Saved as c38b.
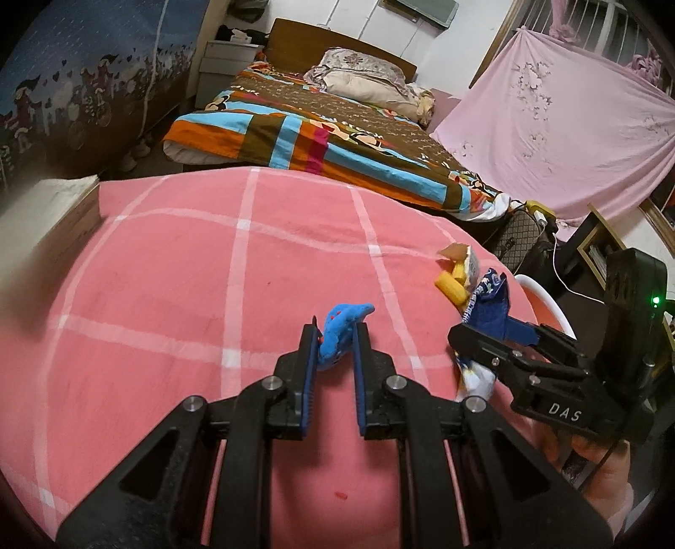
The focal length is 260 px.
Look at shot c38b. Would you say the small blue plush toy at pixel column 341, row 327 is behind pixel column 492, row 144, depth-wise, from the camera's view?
No
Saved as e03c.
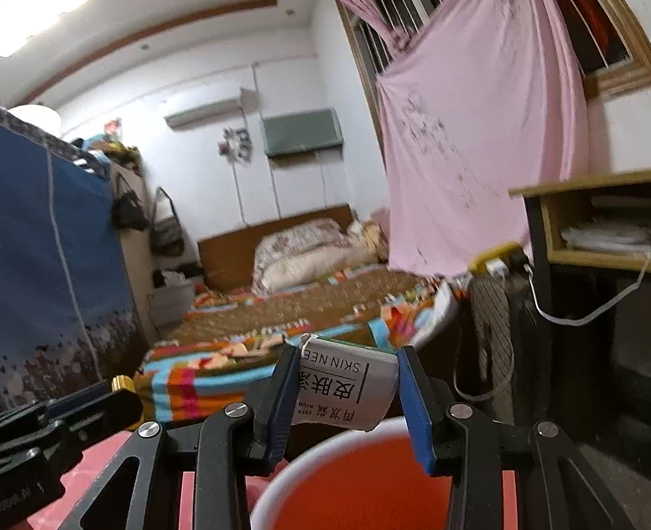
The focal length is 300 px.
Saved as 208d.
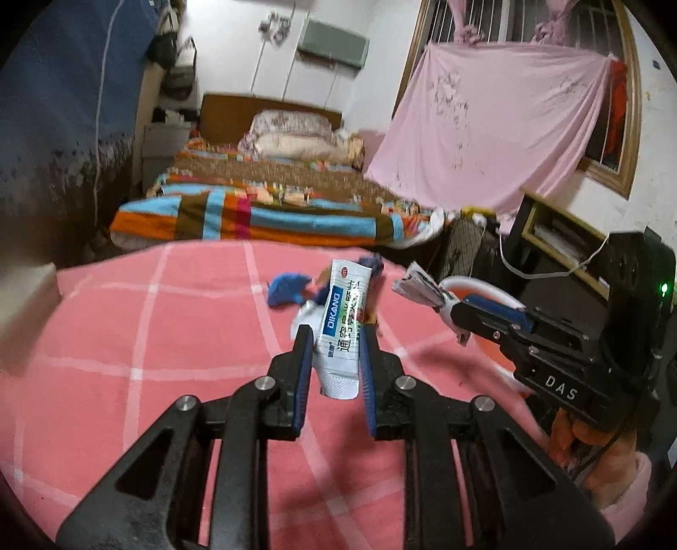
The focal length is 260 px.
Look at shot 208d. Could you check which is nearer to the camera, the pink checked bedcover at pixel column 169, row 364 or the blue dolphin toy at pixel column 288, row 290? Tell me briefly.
The pink checked bedcover, I think.
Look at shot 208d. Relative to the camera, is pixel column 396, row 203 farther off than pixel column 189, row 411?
Yes
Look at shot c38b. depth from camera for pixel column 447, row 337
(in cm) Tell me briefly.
That's 15.4 centimeters.
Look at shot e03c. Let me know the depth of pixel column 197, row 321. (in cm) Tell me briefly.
Depth: 162.6 centimeters.
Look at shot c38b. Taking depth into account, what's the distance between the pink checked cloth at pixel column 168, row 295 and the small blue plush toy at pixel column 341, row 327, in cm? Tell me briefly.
It comes to 9.4 centimeters.
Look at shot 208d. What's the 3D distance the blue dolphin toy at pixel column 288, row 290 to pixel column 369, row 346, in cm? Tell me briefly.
Estimated: 14.2 centimeters.
